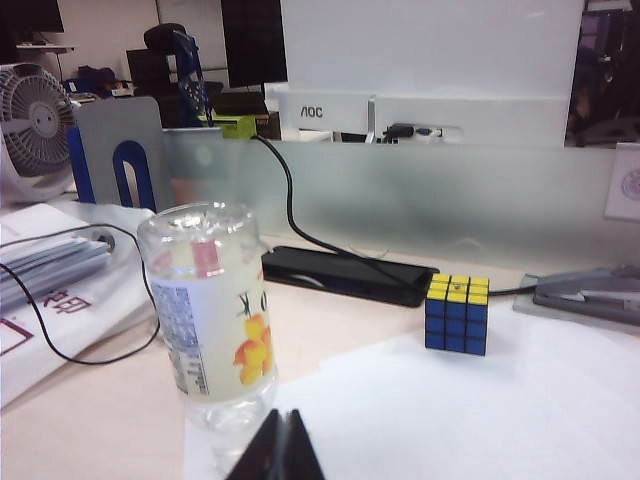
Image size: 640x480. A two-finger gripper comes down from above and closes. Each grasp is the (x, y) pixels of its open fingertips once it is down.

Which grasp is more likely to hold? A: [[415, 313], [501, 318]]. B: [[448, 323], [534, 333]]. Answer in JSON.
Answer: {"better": "A", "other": "finger_hits_object"}

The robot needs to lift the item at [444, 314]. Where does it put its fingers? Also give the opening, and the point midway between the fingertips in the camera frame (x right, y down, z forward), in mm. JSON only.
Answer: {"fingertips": [[419, 310], [498, 319]], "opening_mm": 77, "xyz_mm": [134, 78, 463]}

